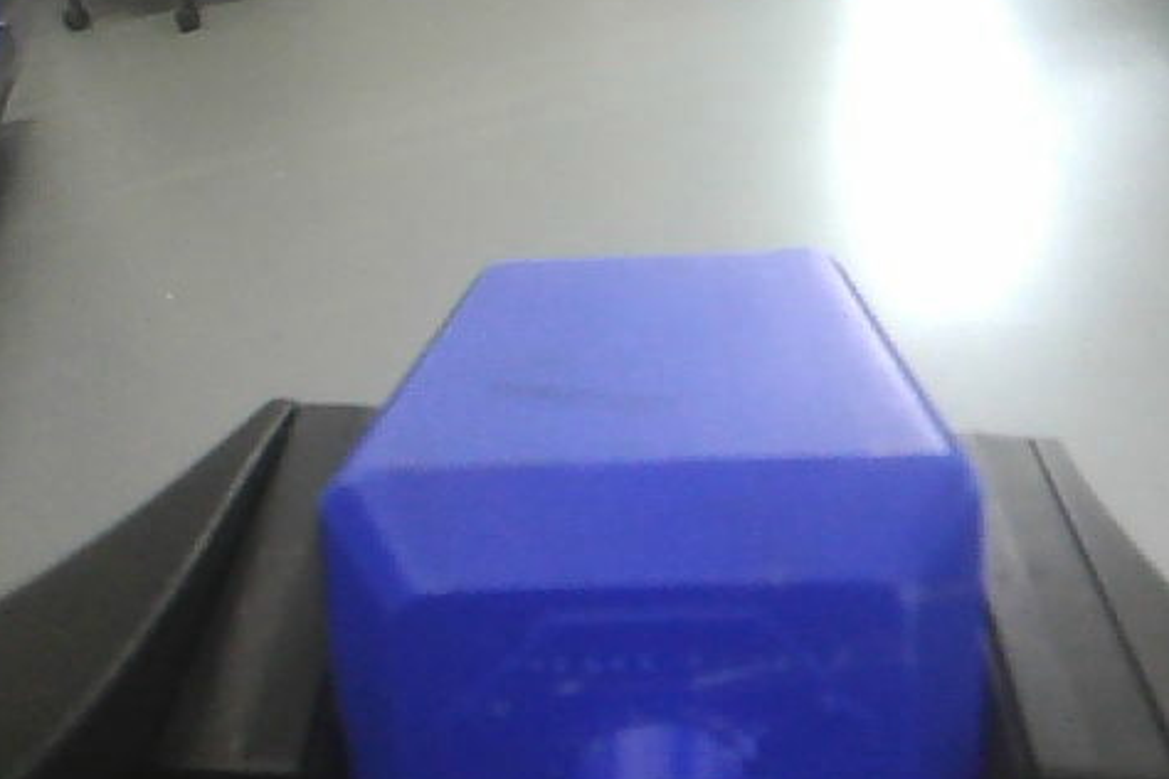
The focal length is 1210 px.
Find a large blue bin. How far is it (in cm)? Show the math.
Position in the image: (654, 526)
Opposite edges: (329, 570), (977, 570)
Span in pixels = 977 - 329 = 648 px
True span ≈ 4.3 cm
Depth = focal length × true span / span in pixels = 1210 × 4.3 / 648 = 8.0 cm
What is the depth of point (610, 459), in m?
0.083
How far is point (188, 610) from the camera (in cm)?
8.6
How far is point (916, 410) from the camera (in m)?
0.091
